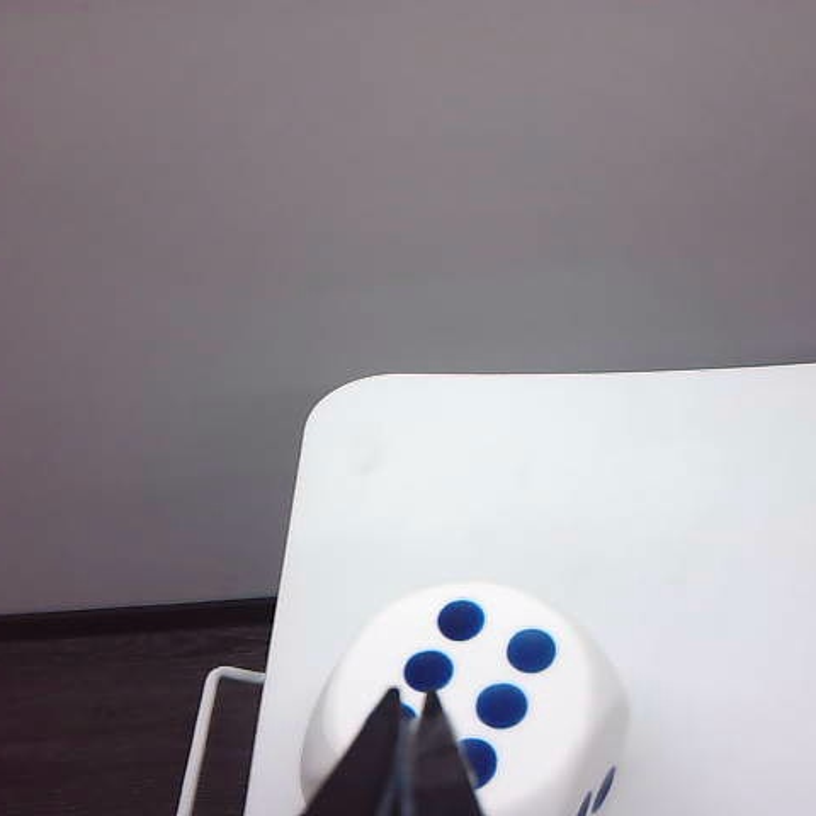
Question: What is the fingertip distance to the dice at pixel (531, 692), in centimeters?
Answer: 13.6

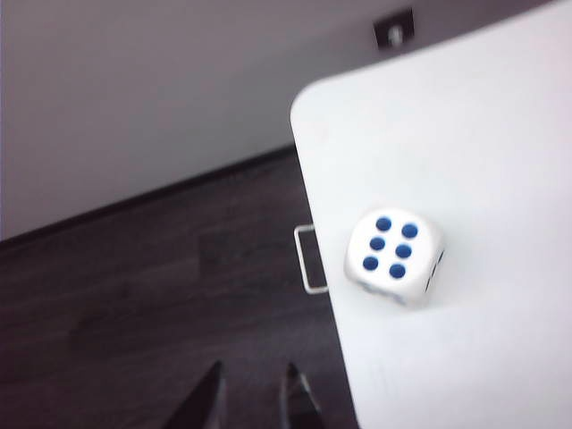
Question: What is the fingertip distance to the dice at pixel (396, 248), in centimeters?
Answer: 30.2

